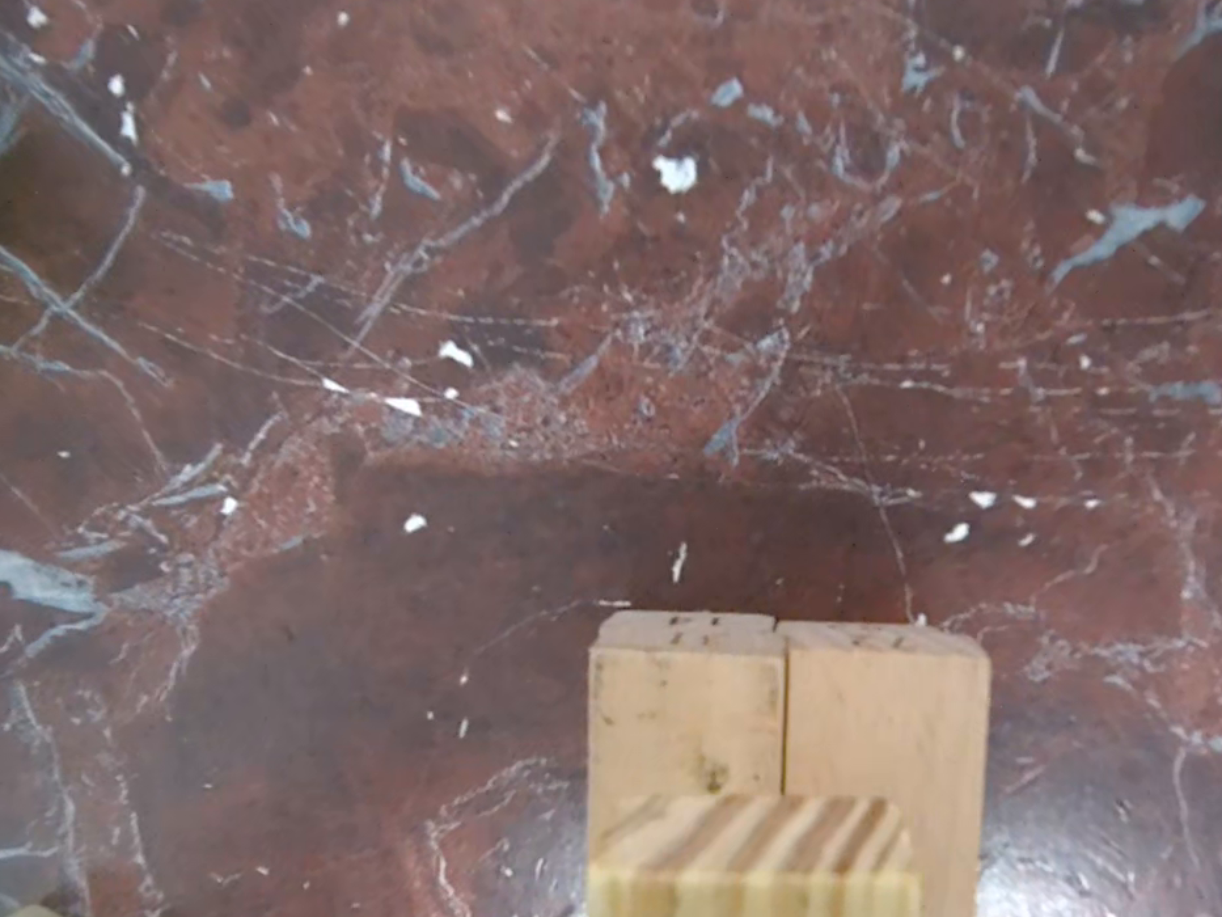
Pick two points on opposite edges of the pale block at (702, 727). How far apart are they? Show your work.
True span ~ 2.5 cm
Edge pixels: (589, 726), (783, 729)
Span in the image = sqrt((783 - 589)**2 + (729 - 726)**2) = 194 px
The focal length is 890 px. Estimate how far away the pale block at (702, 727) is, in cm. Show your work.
Depth = focal length * true span / span in the image = 890 * 2.5 / 194 = 11.5 cm
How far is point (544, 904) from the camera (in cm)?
14.7
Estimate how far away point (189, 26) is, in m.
0.135
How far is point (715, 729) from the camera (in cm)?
11.2
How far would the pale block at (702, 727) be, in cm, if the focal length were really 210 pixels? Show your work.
Depth = focal length * true span / span in the image = 210 * 2.5 / 194 = 2.7 cm
